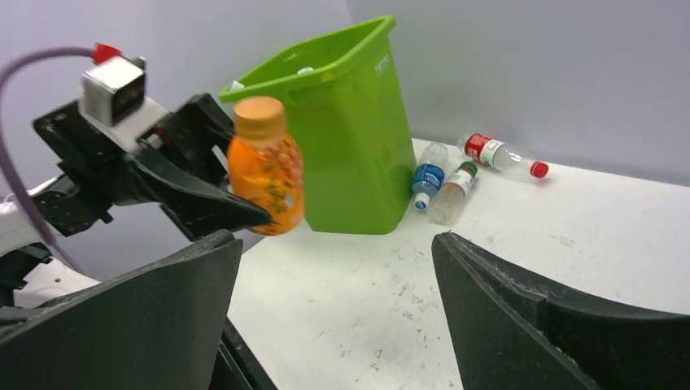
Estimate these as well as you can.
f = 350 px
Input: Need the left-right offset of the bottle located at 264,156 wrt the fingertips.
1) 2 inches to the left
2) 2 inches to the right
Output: 1)
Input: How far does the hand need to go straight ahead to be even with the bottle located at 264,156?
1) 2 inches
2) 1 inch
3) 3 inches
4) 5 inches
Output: 4)
